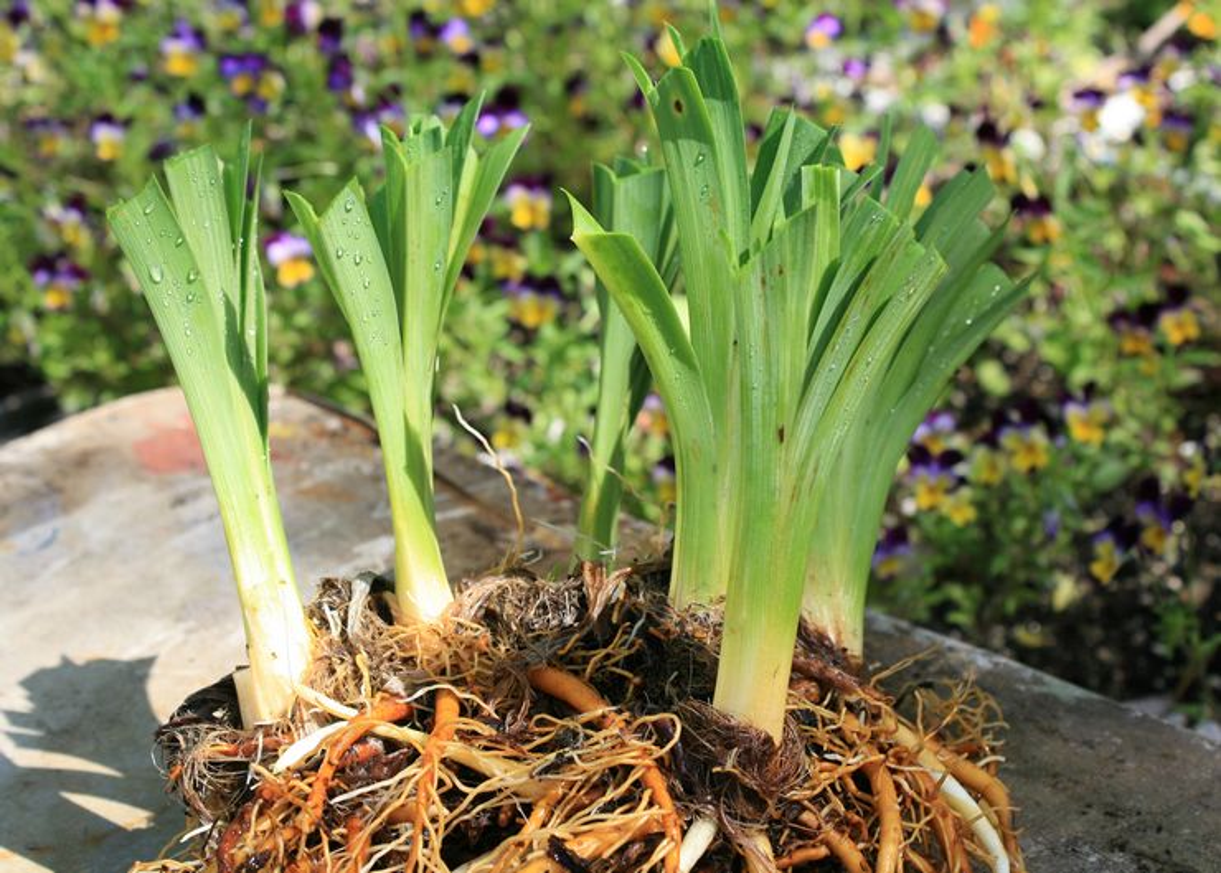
Would a ruler show the pansy flower at (1157, 515) as wider than 5 cm? Write 1 for yes and 0 for no.
0

how long is the thing, the pansy flower at (1157, 515)
Measure in centimetres. No need to be exact.
around 4 cm

closer one? the clump of daylily at (782, 365) / the pansy flower at (1157, 515)
the clump of daylily

Between the pansy flower at (1157, 515) and the orange-brown root at (431, 768), how far is it (centimetres)? No need to be exact.
around 50 cm

